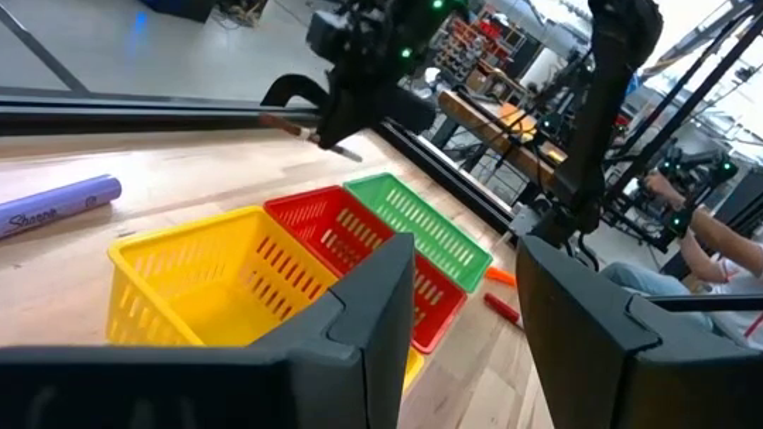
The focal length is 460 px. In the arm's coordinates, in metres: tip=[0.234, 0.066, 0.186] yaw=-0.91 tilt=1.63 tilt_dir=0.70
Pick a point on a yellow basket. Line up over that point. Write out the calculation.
Yellow basket: at (209, 273)
Spot straight below the gripper: below the picture
Offset right in the picture ~ -0.076 m
Offset up in the picture ~ 0.163 m
Picture right, in the arm's axes = (cos(yaw), sin(yaw)) = (cos(-0.91), sin(-0.91)) = (0.614, -0.790)
Picture up, in the arm's axes = (-sin(yaw), cos(yaw)) = (0.790, 0.614)
Move = offset right * picture right + offset up * picture up = -0.076 * (0.614, -0.790) + 0.163 * (0.790, 0.614) = (0.082, 0.160) m
Target = tip + move = (0.234, 0.066) + (0.082, 0.160) = (0.316, 0.226) m
Distance to move = sqrt(0.082**2 + 0.160**2) = 0.180 m
Lined up already (within 0.02 m)? 0.180 >= 0.02, so no
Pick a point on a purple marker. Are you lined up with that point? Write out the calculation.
Purple marker: at (41, 208)
Spot straight below the gripper: below the picture
Offset right in the picture ~ -0.172 m
Offset up in the picture ~ 0.145 m
Picture right, in the arm's axes = (cos(yaw), sin(yaw)) = (cos(-0.91), sin(-0.91)) = (0.614, -0.790)
Picture up, in the arm's axes = (-sin(yaw), cos(yaw)) = (0.790, 0.614)
Move = offset right * picture right + offset up * picture up = -0.172 * (0.614, -0.790) + 0.145 * (0.790, 0.614) = (0.009, 0.225) m
Target = tip + move = (0.234, 0.066) + (0.009, 0.225) = (0.243, 0.291) m
Distance to move = sqrt(0.009**2 + 0.225**2) = 0.225 m
Lined up (within 0.02 m)? 0.225 >= 0.02, so no
